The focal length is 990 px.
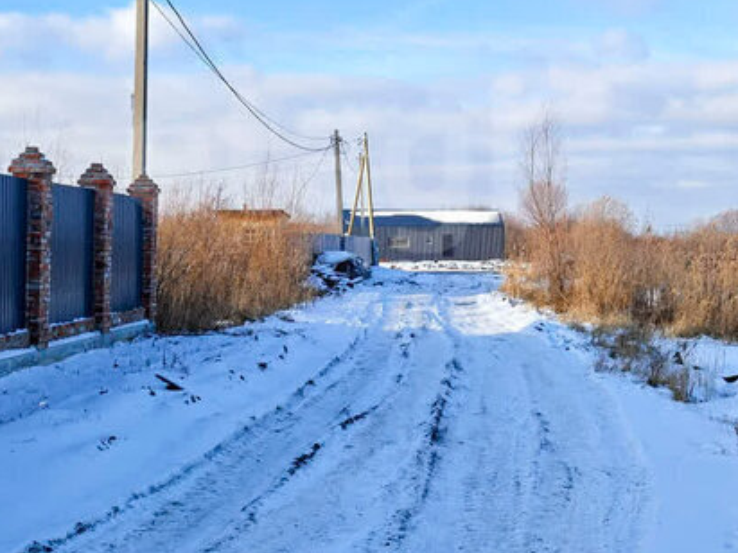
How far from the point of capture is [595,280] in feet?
73.8

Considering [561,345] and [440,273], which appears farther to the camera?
[440,273]

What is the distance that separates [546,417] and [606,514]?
3536 mm

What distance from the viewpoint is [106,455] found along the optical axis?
8.15 meters

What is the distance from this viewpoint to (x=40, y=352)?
1214 cm

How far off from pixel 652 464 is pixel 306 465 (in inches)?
114

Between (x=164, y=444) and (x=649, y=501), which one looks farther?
(x=164, y=444)

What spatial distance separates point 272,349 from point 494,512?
850 cm

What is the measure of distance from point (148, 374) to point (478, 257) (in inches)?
2573

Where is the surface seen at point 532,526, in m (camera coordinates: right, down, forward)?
(1.08, 1.66, 6.68)

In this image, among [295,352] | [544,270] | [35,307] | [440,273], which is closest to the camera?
[35,307]

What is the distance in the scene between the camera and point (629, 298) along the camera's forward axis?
70.2 ft

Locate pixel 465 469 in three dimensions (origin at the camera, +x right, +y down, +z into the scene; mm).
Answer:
(787, 1579, 8231)

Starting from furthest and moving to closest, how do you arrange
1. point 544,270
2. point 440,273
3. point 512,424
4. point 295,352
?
point 440,273
point 544,270
point 295,352
point 512,424

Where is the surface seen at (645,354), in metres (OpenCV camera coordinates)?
(4.17, 1.17, 15.24)

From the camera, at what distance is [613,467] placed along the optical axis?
8349 mm

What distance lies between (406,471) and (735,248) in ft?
47.9

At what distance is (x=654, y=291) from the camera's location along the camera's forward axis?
70.7ft

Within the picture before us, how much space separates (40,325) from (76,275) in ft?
6.22

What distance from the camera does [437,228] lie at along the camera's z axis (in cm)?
7654

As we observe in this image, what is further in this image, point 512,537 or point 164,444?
point 164,444

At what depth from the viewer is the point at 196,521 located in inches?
263

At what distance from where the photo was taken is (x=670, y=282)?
69.3 feet
